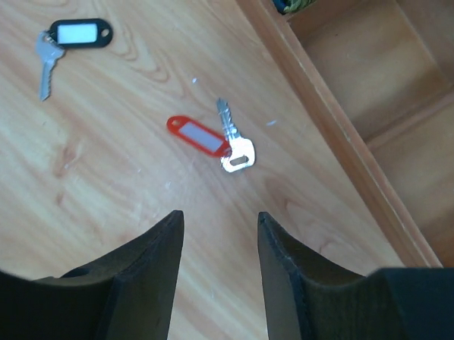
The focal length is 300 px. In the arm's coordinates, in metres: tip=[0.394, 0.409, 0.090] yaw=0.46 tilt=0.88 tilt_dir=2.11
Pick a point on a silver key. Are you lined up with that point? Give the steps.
Silver key: pixel (49, 52)
Where the gripper would land, going straight down: (232, 208)
Gap right in the picture ≈ -0.142 m
Gap up in the picture ≈ 0.118 m
Picture right, in the arm's axes = (cos(yaw), sin(yaw)) = (cos(0.46), sin(0.46)) = (0.896, 0.444)
Picture up, in the arm's axes = (-sin(yaw), cos(yaw)) = (-0.444, 0.896)
Move = gap right · picture right + gap up · picture up = -0.142 · (0.896, 0.444) + 0.118 · (-0.444, 0.896) = (-0.180, 0.043) m
New position = tip + move = (0.394, 0.409) + (-0.180, 0.043) = (0.214, 0.452) m
Distance to move = √((-0.180)² + 0.043²) = 0.185 m
Lined up (within 0.02 m)? 0.185 ≥ 0.02, so no
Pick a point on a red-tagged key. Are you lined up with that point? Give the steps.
Red-tagged key: pixel (205, 140)
Where the gripper would land, going straight down: (232, 208)
Gap right in the picture ≈ -0.019 m
Gap up in the picture ≈ 0.049 m
Picture right, in the arm's axes = (cos(yaw), sin(yaw)) = (cos(0.46), sin(0.46)) = (0.896, 0.444)
Picture up, in the arm's axes = (-sin(yaw), cos(yaw)) = (-0.444, 0.896)
Move = gap right · picture right + gap up · picture up = -0.019 · (0.896, 0.444) + 0.049 · (-0.444, 0.896) = (-0.039, 0.035) m
New position = tip + move = (0.394, 0.409) + (-0.039, 0.035) = (0.355, 0.444) m
Distance to move = √((-0.039)² + 0.035²) = 0.052 m
Lined up (within 0.02 m)? 0.052 ≥ 0.02, so no
